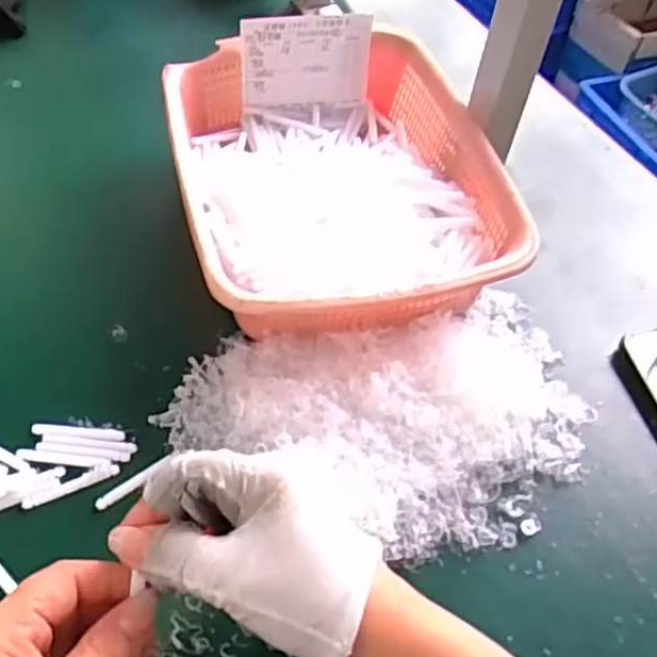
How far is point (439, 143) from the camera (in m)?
0.512
